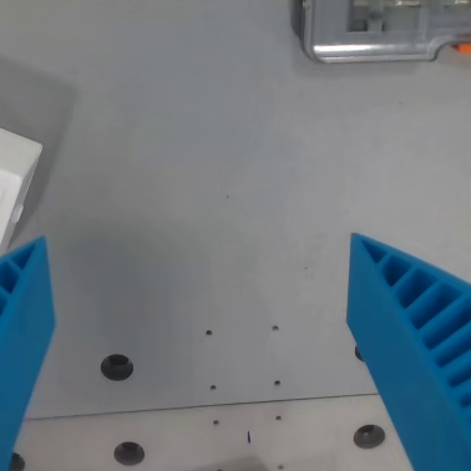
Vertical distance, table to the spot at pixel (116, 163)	0.0 inches
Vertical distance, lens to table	13.7 inches
